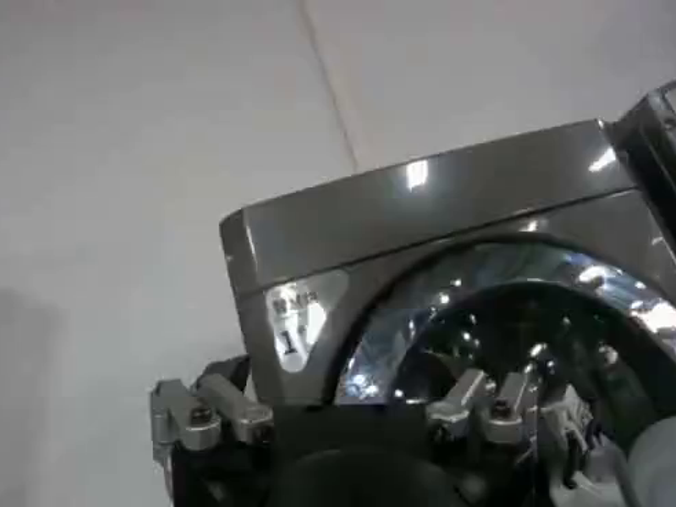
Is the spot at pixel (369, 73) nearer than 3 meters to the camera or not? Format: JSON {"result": true}
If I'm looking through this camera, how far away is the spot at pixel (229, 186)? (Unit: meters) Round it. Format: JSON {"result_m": 1.5}
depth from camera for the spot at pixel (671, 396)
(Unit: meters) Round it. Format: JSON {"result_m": 0.6}
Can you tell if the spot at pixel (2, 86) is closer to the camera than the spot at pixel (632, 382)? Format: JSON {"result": false}
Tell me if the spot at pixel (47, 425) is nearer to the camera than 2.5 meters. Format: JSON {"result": true}
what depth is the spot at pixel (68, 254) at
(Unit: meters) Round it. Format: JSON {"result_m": 1.3}
